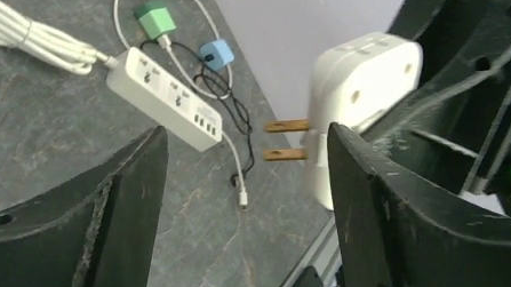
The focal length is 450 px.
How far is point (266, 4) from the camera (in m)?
0.842
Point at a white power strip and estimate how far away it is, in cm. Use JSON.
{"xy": [138, 79], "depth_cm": 48.6}
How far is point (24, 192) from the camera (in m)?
0.350
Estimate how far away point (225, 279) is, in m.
0.491
